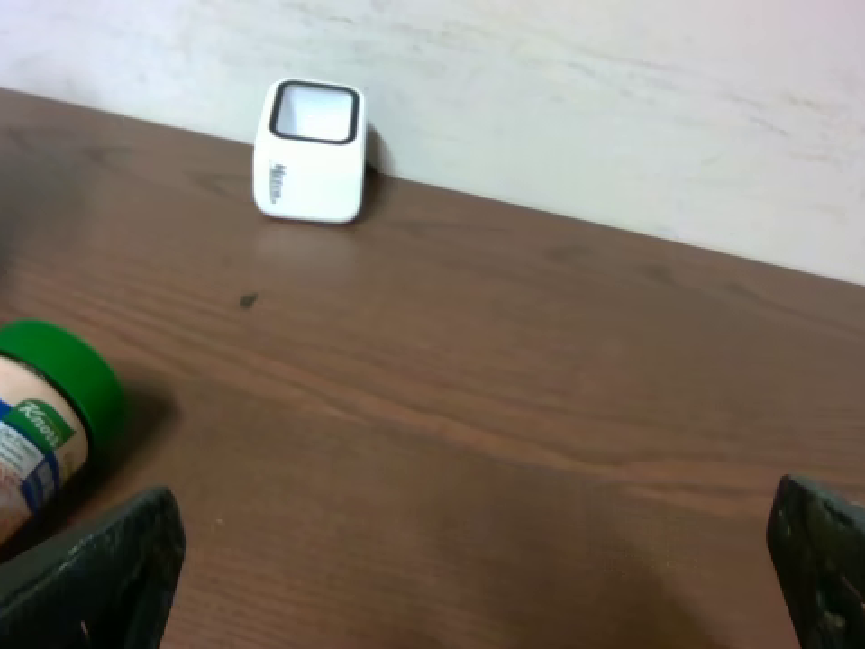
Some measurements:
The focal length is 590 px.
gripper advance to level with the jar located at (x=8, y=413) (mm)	104
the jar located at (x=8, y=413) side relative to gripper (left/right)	left
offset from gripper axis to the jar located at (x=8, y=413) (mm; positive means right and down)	-167, 46
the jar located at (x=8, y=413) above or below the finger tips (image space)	above
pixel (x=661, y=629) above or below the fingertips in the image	below
